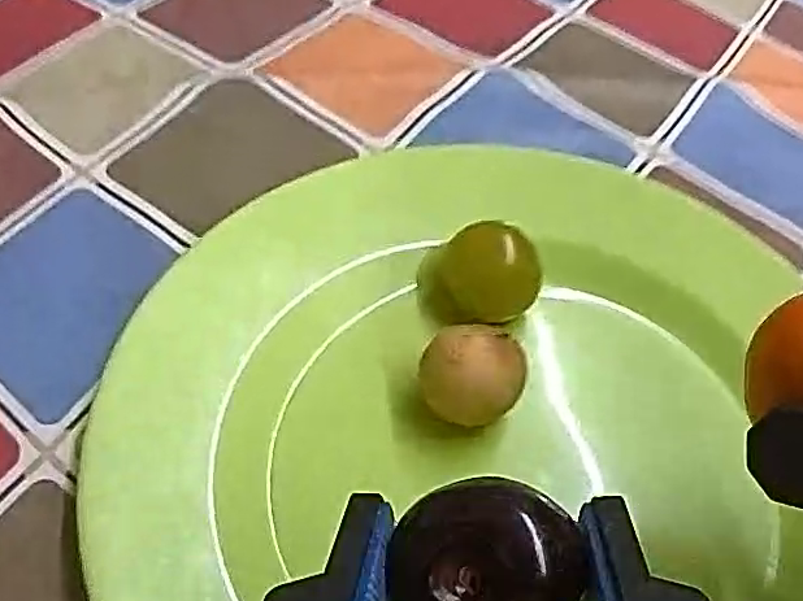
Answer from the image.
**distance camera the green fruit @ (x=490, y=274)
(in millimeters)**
217 millimeters

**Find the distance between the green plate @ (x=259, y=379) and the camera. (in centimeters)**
19.9 centimeters

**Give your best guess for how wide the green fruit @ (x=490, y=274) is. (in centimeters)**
2.7 centimeters

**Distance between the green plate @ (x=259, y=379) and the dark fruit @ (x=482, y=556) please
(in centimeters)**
11.1 centimeters

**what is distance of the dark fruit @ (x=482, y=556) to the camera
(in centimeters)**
10.5 centimeters

